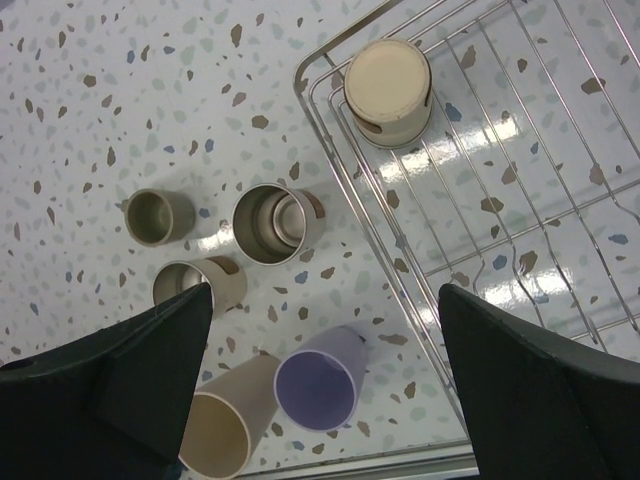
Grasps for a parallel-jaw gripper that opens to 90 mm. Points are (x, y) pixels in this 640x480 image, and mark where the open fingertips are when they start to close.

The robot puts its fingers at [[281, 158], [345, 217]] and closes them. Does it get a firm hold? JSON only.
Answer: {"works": false, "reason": "slips"}

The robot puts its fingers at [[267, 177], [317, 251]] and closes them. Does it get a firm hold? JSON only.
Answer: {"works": true}

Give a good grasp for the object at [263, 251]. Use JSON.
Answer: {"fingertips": [[273, 178], [286, 267]]}

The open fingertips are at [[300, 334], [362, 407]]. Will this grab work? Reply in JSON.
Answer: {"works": true}

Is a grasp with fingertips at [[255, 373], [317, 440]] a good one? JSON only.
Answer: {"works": false, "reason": "slips"}

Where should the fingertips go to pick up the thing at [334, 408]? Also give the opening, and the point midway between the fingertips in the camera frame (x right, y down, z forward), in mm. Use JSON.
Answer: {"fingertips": [[286, 349], [363, 406]], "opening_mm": 90, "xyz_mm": [-4, 125, 376]}

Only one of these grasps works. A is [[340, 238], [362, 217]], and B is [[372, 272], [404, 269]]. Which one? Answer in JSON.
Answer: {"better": "B", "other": "off_balance"}

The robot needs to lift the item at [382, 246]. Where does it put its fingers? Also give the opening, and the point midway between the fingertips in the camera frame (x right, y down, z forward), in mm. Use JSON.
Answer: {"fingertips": [[369, 274], [409, 271]], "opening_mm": 42, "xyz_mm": [65, 28, 417]}

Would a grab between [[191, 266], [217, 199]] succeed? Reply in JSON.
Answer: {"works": false, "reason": "misses"}

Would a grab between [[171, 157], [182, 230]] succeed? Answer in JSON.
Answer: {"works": false, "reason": "finger_hits_object"}

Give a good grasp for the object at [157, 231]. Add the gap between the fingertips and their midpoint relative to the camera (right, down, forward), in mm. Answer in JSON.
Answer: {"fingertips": [[161, 180], [169, 252]], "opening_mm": 87, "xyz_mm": [-195, -35, 470]}

